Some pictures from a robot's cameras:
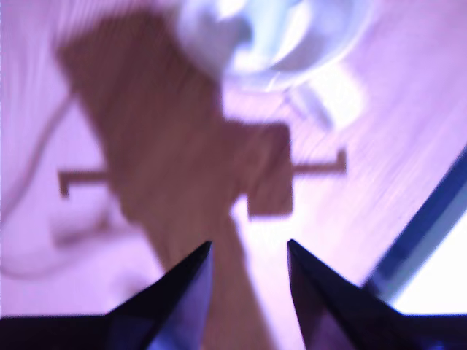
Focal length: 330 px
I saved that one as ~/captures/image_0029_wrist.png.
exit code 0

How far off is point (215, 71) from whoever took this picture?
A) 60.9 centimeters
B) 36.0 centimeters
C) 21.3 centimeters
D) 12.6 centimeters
C
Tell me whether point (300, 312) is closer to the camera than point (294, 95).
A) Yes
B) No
A
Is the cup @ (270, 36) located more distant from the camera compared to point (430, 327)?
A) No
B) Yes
B
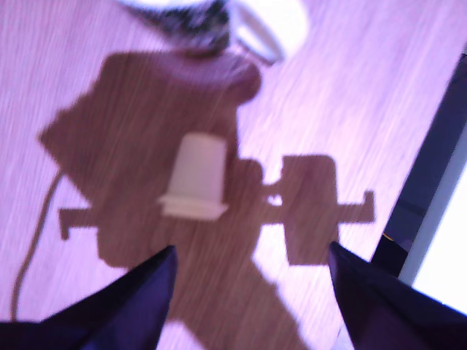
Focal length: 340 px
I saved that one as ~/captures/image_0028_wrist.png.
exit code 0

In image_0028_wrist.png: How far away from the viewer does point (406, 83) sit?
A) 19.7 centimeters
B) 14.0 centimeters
A
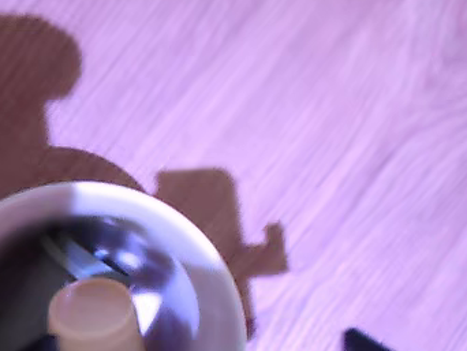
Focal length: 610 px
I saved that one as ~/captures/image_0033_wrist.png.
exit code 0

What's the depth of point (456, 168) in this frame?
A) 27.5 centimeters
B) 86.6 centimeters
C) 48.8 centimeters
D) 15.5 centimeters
A
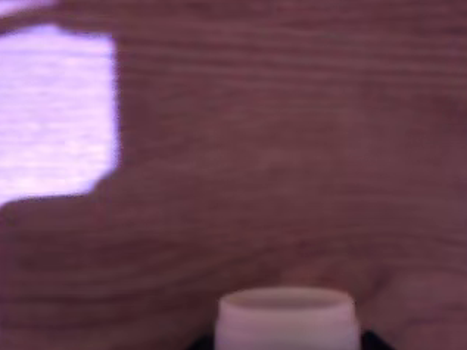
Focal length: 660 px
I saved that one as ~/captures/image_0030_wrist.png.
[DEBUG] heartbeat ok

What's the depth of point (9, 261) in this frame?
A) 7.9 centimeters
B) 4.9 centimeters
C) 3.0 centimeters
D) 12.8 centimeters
D
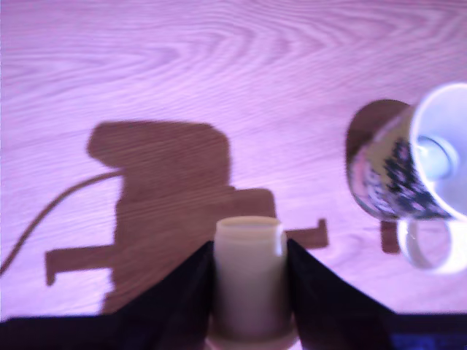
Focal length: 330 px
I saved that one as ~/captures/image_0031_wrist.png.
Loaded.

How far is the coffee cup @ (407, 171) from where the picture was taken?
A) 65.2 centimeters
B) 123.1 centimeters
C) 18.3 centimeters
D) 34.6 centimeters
C
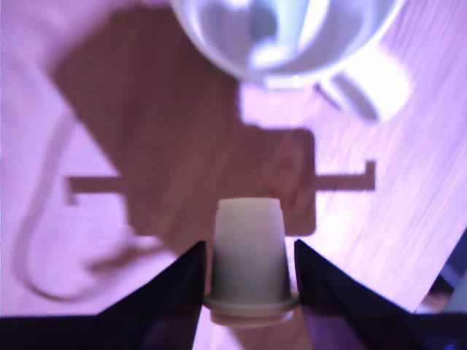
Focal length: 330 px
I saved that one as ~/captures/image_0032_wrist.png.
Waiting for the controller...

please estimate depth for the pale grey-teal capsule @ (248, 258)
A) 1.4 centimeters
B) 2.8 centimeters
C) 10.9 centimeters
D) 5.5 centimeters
C
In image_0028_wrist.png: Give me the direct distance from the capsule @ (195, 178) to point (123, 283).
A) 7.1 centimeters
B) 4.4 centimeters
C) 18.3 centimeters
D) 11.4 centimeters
D
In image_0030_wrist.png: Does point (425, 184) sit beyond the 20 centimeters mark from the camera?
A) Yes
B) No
B
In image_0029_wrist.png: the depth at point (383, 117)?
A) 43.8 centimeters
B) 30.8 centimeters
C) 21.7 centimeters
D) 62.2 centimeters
C
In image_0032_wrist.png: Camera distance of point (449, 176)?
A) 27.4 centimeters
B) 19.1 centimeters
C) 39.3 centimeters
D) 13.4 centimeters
B
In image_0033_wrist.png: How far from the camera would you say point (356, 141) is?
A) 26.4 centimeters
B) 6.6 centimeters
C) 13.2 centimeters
A
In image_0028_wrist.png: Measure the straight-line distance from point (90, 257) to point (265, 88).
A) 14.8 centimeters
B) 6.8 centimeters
A
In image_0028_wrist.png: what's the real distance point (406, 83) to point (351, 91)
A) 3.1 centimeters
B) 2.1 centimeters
A
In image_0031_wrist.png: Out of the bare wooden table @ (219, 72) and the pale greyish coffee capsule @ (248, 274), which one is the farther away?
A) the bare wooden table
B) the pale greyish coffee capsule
A
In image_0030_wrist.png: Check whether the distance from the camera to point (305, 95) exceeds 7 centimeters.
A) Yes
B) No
A
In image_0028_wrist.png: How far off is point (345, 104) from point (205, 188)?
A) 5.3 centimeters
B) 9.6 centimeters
B
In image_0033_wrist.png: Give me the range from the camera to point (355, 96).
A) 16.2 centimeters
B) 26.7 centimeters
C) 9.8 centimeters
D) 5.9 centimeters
B
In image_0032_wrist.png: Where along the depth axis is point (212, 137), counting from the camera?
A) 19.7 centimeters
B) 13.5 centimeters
A
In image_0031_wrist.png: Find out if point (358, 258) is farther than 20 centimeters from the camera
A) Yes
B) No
A
